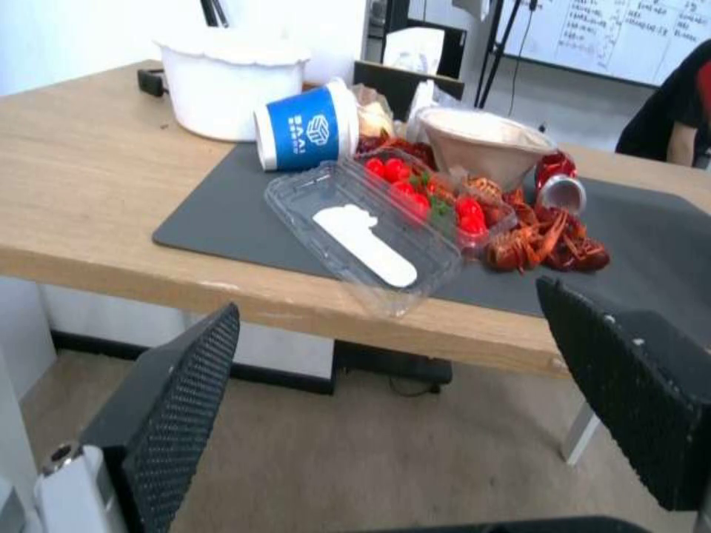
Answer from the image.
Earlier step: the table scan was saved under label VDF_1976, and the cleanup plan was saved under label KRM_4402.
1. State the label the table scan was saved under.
VDF_1976
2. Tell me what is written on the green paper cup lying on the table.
The cup is blue and white, not green; it reads BAAI.
3. Which is farther out, pixel <192, 298> or the white bowl at <229, 81>?
The white bowl at <229, 81>.
4. More than 280 mm between the camera and the tan bowl at <484, 143>? (Y/N)
Y.
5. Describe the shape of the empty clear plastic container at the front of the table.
rectangular, shallow box
6. How far back from the lens is the blue paper cup at <304, 126>? Give it in mm. No need to be exact.
422 mm.
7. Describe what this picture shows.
Two dark gripper fingers face a wooden table where a paper cup, plastic containers, bowls, red crayfish and other items sit on a grey mat, with a whiteboard and part of a person in the background.
